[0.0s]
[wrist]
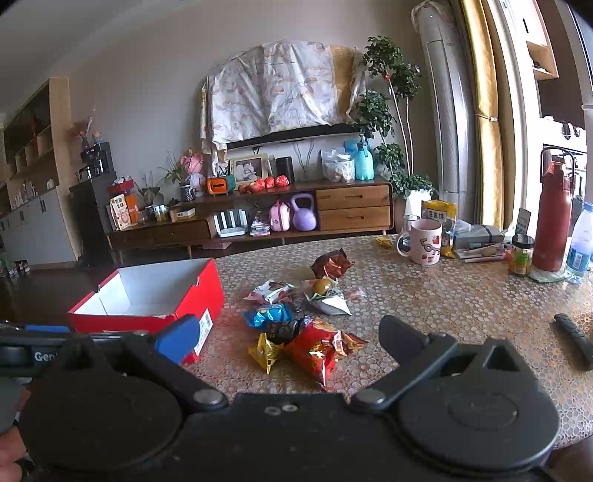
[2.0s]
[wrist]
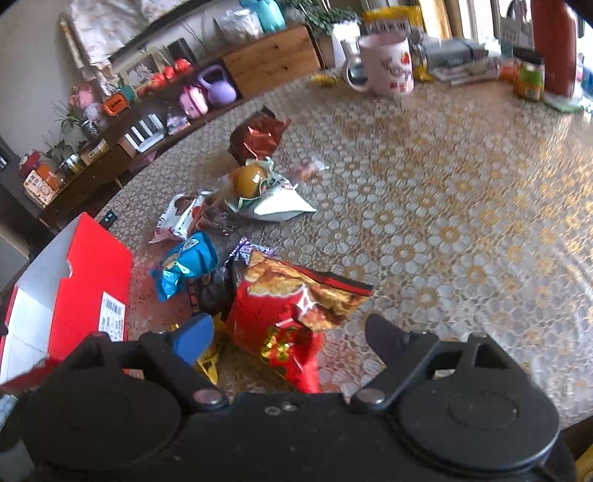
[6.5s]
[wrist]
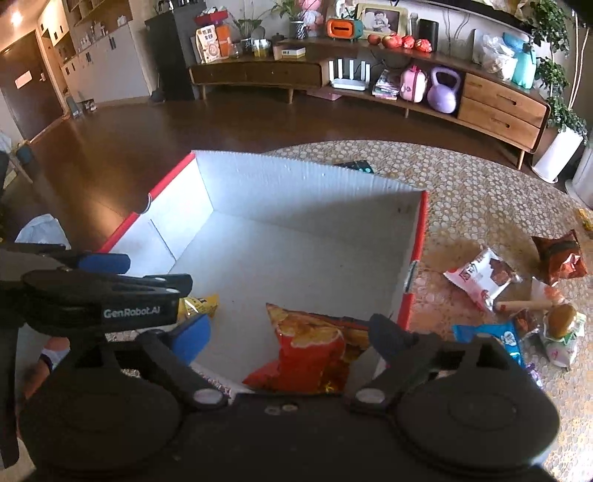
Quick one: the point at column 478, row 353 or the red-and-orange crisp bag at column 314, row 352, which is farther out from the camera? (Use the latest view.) The red-and-orange crisp bag at column 314, row 352.
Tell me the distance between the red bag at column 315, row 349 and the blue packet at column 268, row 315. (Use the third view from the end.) 0.15 m.
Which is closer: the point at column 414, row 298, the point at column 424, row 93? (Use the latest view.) The point at column 414, row 298.
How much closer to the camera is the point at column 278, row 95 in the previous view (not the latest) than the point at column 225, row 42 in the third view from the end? 1.23 m.
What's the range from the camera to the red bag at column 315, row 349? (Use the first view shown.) 0.36 m.
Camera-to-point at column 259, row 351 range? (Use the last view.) 0.26 m.
